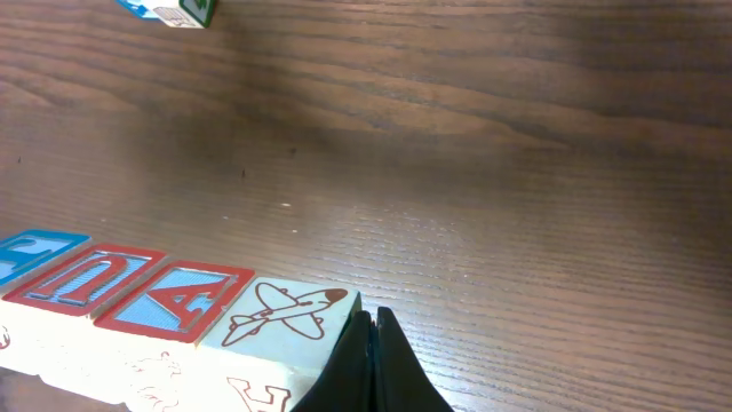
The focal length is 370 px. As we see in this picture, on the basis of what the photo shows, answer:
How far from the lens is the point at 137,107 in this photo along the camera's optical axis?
0.27 m

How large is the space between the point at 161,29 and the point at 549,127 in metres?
0.28

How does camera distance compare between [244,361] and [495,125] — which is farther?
[495,125]

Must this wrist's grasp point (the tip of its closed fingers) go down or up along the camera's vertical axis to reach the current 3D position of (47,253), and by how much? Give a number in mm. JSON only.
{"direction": "up", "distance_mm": 20}

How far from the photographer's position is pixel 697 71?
0.635ft

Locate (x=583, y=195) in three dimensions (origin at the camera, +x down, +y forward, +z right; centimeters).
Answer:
(-0.5, 20.0, 12.0)

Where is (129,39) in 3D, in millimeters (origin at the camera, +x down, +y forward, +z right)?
(-126, 281, -178)

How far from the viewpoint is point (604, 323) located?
0.627 feet

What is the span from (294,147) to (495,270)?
0.471 ft

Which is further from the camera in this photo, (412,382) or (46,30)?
(46,30)

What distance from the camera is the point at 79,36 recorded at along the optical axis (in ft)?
0.96

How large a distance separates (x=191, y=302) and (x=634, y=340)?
0.21 metres

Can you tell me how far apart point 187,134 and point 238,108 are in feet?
0.14

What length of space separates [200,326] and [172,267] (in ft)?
0.10

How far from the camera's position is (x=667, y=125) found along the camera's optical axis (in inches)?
7.64

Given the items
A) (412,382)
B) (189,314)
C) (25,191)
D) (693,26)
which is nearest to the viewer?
(412,382)

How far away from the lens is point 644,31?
0.660 ft

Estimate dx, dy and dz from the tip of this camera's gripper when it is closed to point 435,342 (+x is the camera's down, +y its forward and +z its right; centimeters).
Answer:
(4.3, 11.4, 4.1)

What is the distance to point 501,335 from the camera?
0.20m

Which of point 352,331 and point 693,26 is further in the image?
point 693,26

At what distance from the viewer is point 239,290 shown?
9.7 centimetres

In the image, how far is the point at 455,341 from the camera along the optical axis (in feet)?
0.68

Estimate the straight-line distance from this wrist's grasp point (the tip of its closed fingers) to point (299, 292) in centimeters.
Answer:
2.0

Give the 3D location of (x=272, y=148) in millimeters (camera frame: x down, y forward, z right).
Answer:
(-37, 244, -59)

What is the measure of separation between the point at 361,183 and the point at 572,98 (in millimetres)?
128

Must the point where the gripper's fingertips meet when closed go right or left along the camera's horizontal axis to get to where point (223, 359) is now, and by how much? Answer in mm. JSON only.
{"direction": "left", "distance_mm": 30}

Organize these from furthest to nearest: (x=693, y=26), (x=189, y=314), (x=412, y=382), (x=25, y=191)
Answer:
(x=25, y=191) → (x=693, y=26) → (x=189, y=314) → (x=412, y=382)
